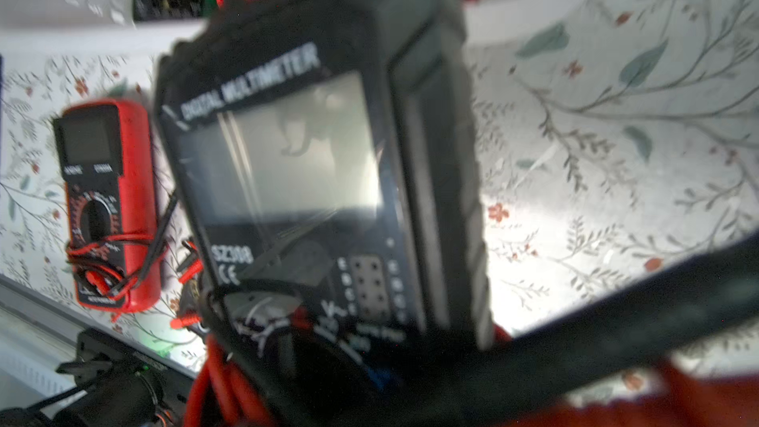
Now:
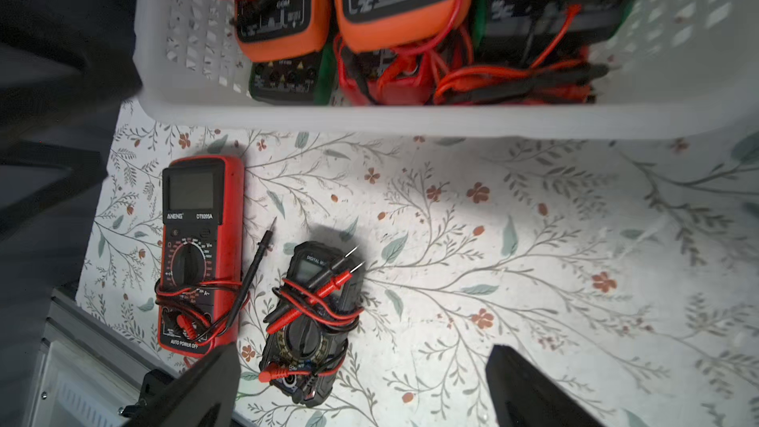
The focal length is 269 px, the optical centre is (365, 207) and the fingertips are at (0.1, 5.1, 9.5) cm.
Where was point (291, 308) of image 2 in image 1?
[197, 257]
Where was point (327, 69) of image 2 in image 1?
out of view
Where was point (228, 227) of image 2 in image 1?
[132, 178]
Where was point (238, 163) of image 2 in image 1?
[139, 109]
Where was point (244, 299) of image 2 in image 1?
[158, 251]
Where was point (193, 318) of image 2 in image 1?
[104, 274]
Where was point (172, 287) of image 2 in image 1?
[81, 245]
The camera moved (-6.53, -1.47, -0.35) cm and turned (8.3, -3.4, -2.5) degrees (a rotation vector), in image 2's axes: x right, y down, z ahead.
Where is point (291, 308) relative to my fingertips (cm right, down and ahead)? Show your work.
Match in image 1: (197, 257)
Lens distortion: small
Corrected for the turn = (197, 257) rotated by (-8.3, 3.4, 2.5) degrees = (210, 289)
Disparity in x = 210 - 291 = -81 px
Pixels from centre = 210 - 365 = -155 px
Depth = (focal length × move right - pixels from centre × move ahead) / disparity = (269 × (-6.53) - (-155) × (-0.35)) / (-81) = (-1756.57 - 54.25) / (-81) = -1810.82 / (-81) = 22.4 cm
Right of the camera ≈ -6.2 cm
Down from the camera ≈ 7.8 cm
From the fingertips = (right, down, depth) - fingertips = (-6.2, 7.8, 22.4) - (0.1, 5.1, 9.5) = (-6.3, 2.7, 12.9) cm
Between the fingers? no
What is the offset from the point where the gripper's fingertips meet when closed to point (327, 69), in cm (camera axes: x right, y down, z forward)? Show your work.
Match in image 1: out of view, so can't triangulate
Depth by eye ≈ 25.6 cm
Right of the camera ≈ -3.6 cm
Down from the camera ≈ -12.2 cm
From the fingertips = (right, down, depth) - fingertips = (-3.6, -12.2, 25.6) - (0.1, 5.1, 9.5) = (-3.7, -17.3, 16.1) cm
Between the fingers? no
